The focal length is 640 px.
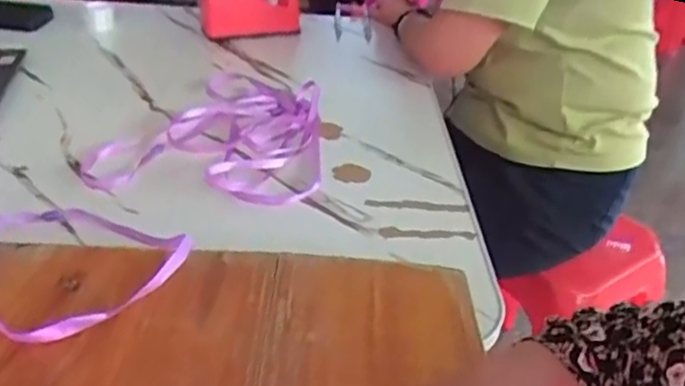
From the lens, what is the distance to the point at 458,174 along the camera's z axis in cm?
69.7

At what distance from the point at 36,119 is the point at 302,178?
1.082 feet

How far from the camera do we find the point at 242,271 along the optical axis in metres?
0.470

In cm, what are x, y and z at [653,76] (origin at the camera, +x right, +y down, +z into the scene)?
(48.0, -18.0, 99.4)

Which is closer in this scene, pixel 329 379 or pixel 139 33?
pixel 329 379

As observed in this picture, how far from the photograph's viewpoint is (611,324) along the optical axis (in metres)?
0.343

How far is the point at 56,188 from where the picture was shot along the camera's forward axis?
2.072ft

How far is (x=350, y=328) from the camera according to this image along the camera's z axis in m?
0.422

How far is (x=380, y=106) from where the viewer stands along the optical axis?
1.025 m

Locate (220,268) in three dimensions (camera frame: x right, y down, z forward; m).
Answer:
(-0.089, 0.055, 0.471)

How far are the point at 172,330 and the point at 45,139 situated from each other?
1.341 ft

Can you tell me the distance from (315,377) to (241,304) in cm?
8.1

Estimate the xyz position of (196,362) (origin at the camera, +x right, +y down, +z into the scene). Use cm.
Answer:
(-8.9, 10.3, 39.2)

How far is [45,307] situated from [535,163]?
0.697 meters

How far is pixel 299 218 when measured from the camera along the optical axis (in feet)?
2.054

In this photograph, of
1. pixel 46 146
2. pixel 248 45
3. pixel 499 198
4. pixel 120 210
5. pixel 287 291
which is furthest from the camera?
pixel 248 45

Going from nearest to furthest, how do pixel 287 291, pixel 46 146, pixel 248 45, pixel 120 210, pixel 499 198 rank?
pixel 287 291
pixel 120 210
pixel 46 146
pixel 499 198
pixel 248 45

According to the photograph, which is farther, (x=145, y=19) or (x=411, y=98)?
(x=145, y=19)

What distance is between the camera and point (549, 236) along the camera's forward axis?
97.3 cm

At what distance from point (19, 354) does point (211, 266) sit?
137 mm

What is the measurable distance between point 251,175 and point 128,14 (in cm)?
55.9

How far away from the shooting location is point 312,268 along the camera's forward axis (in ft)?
1.551

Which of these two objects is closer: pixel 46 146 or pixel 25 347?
pixel 25 347
